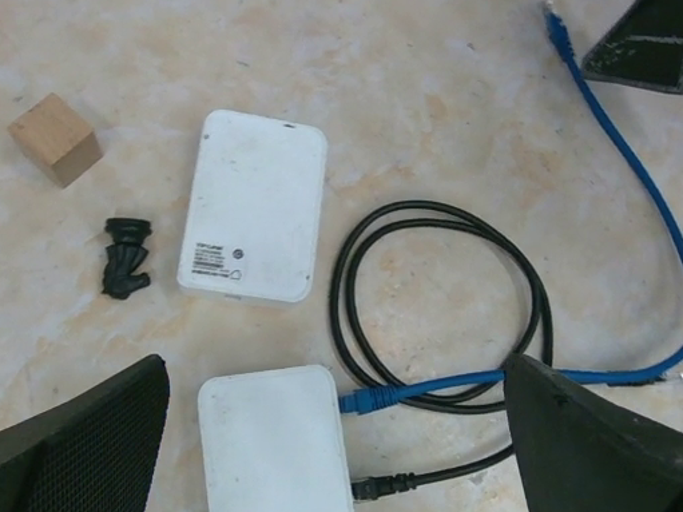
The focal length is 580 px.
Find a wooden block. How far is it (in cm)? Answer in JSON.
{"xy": [54, 134], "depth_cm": 28.9}
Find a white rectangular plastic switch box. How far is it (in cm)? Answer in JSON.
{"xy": [246, 261], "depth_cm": 30.3}
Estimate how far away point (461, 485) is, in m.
0.322
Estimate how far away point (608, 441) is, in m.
0.092
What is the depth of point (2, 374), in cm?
28.6
